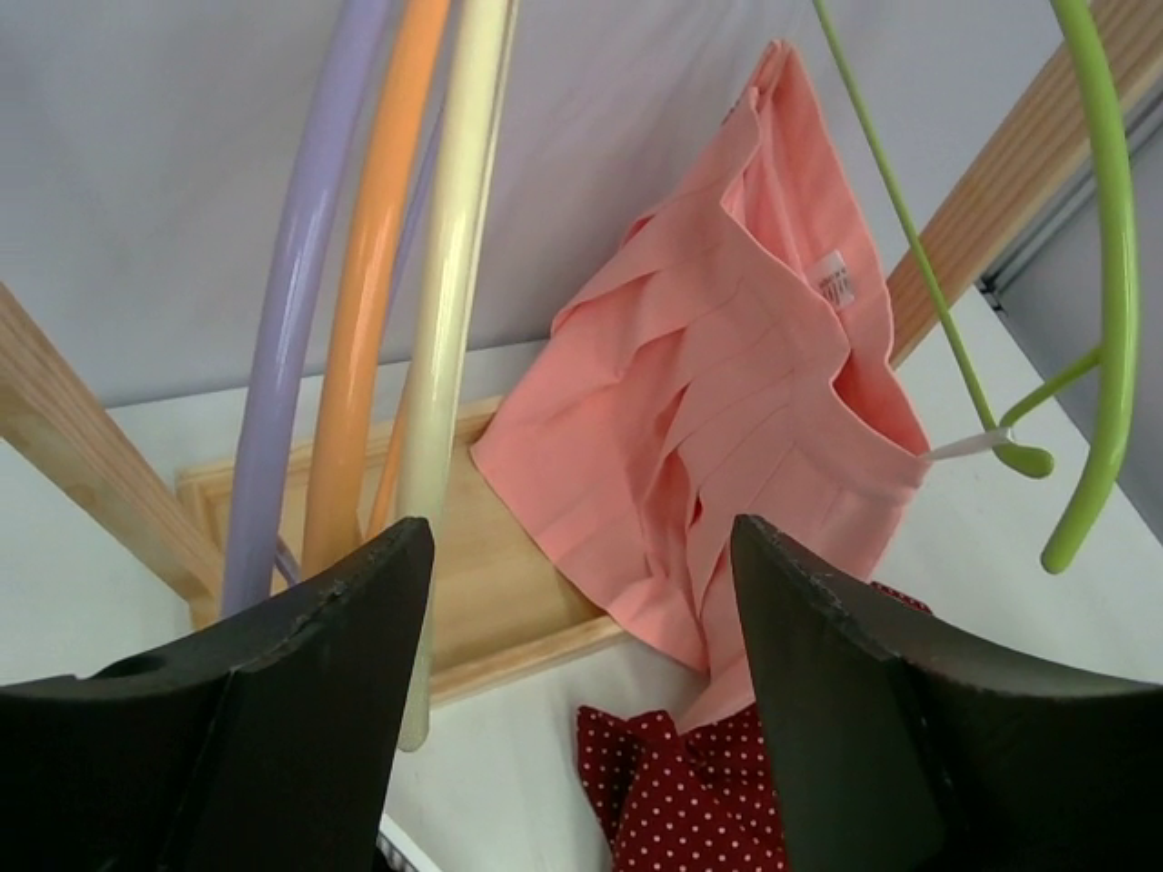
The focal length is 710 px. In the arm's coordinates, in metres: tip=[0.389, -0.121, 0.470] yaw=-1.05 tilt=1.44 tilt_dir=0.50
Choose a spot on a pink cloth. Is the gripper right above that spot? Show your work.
Pink cloth: pixel (704, 389)
Spot straight below the gripper: (499, 778)
Error right in the image: about 0.131 m
Error up in the image: about 0.246 m
Image right, in the arm's axes = (cos(yaw), sin(yaw)) = (cos(-1.05), sin(-1.05)) = (0.498, -0.867)
Image up, in the arm's axes = (-sin(yaw), cos(yaw)) = (0.867, 0.498)
Move = error right * image right + error up * image up = 0.131 * (0.498, -0.867) + 0.246 * (0.867, 0.498) = (0.279, 0.009) m
Target = tip + move = (0.389, -0.121) + (0.279, 0.009) = (0.668, -0.112) m
Length of the move = sqrt(0.279^2 + 0.009^2) = 0.279 m
Lined up (within 0.02 m)? 0.279 >= 0.02, so no
